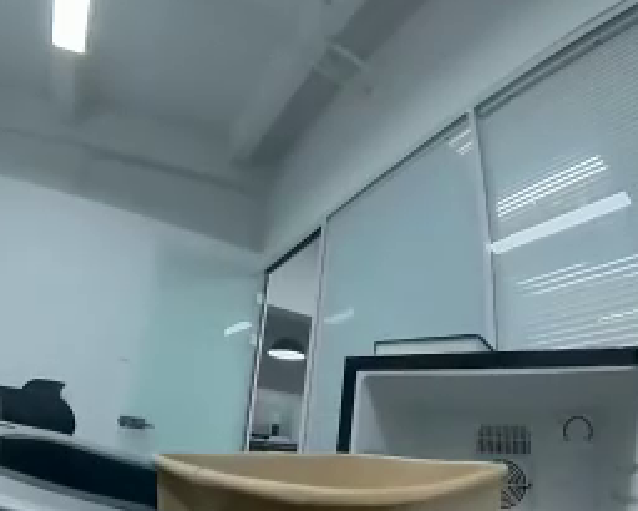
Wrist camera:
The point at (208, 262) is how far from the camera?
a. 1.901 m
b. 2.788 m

b

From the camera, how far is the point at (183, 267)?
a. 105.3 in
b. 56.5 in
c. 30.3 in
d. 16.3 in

a

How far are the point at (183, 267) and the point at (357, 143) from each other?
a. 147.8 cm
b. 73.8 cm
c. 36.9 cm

a

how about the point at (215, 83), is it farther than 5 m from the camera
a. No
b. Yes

a

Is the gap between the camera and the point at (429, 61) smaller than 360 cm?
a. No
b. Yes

b

